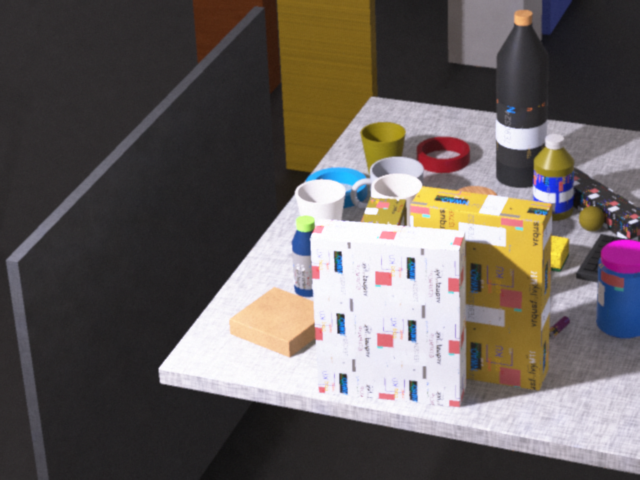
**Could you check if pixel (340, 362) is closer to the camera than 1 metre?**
no

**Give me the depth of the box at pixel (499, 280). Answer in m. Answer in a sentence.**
The scene depth at the box at pixel (499, 280) is 2.70 metres.

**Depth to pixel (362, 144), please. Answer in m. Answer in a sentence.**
Looking through the camera, pixel (362, 144) is about 3.47 metres away.

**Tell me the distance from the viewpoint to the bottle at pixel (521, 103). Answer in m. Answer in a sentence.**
In this image, the depth of the bottle at pixel (521, 103) is roughly 3.22 metres.

